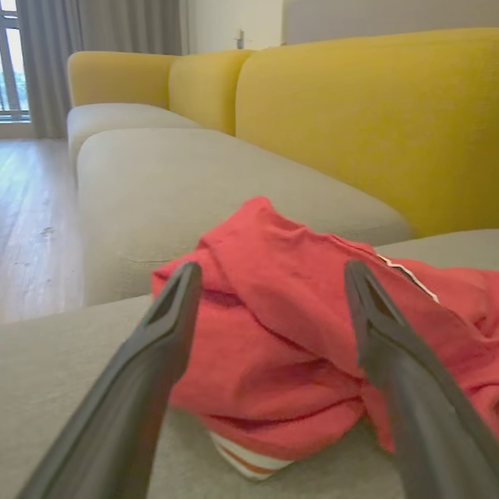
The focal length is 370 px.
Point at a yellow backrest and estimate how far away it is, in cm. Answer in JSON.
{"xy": [423, 114], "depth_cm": 70.5}
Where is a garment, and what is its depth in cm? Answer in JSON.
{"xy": [275, 388], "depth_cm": 17.5}
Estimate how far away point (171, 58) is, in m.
2.464
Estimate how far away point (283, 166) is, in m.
0.935
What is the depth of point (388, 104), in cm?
77.8
